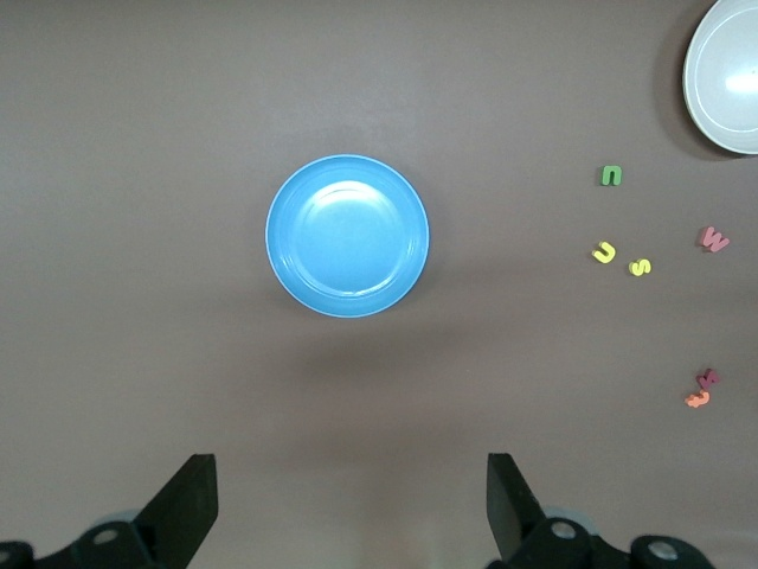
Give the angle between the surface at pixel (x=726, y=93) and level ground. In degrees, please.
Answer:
roughly 1 degree
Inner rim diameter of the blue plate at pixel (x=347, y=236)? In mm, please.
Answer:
roughly 185 millimeters
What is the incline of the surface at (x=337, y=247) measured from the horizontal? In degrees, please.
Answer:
roughly 1 degree
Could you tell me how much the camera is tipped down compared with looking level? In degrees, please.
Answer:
roughly 78 degrees
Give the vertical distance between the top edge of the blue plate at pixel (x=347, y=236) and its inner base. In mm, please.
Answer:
roughly 16 millimeters
